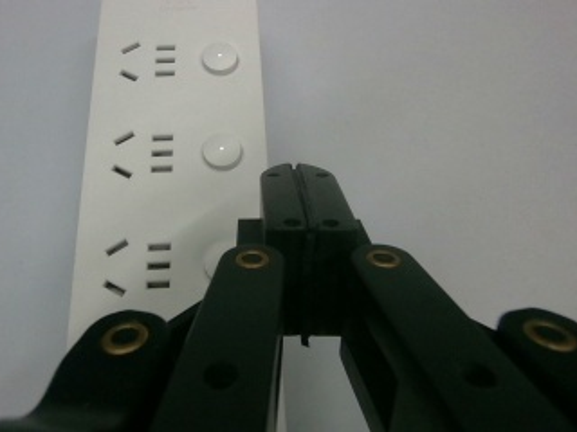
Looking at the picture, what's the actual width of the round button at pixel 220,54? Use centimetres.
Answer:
~1.4 centimetres
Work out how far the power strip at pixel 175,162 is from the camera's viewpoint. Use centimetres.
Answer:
~14.8 centimetres
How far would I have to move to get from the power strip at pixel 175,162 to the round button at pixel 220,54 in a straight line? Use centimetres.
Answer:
~5.2 centimetres
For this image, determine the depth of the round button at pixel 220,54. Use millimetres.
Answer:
~163 millimetres
